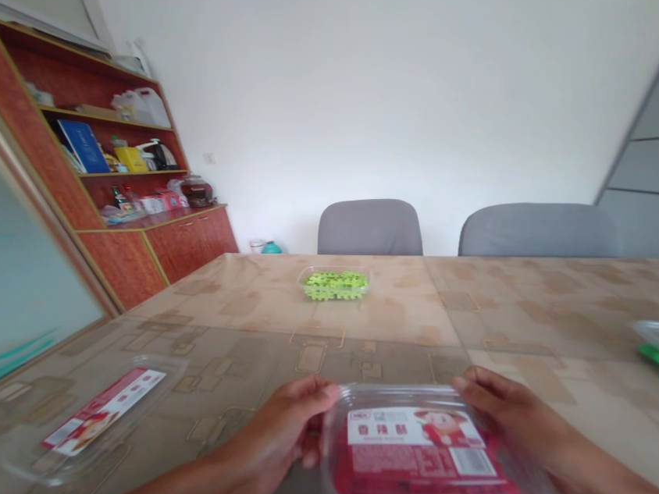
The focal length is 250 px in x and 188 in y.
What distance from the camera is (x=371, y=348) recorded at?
0.389 meters

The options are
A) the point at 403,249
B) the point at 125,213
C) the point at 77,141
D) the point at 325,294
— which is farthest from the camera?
the point at 125,213

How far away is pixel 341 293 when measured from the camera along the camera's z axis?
508 mm

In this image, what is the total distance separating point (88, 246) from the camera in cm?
132.9

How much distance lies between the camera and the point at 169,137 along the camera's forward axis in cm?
158.6

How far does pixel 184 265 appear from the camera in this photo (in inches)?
59.48

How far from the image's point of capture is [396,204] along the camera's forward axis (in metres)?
0.993

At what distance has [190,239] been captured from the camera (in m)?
1.550

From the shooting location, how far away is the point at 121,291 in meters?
1.451

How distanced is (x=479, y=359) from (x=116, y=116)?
6.720ft

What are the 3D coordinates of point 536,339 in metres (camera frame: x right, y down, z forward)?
(0.316, 0.188, 0.384)

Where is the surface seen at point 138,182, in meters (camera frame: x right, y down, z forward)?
(-1.262, -0.564, 1.596)

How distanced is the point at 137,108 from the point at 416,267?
6.371ft

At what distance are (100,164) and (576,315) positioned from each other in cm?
191.5

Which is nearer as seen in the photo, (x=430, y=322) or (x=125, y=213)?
(x=430, y=322)

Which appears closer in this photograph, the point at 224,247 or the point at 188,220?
the point at 188,220

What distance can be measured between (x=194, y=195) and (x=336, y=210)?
128.2cm

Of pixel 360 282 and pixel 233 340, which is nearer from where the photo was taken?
pixel 233 340

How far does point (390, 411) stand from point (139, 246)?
1.455 metres

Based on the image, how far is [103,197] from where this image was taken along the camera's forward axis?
1380mm

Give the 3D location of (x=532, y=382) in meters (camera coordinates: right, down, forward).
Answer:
(0.256, 0.228, 0.320)

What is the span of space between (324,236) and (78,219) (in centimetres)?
127.6

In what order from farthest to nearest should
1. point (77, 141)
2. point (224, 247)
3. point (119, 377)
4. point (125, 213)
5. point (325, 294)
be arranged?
1. point (224, 247)
2. point (125, 213)
3. point (77, 141)
4. point (325, 294)
5. point (119, 377)
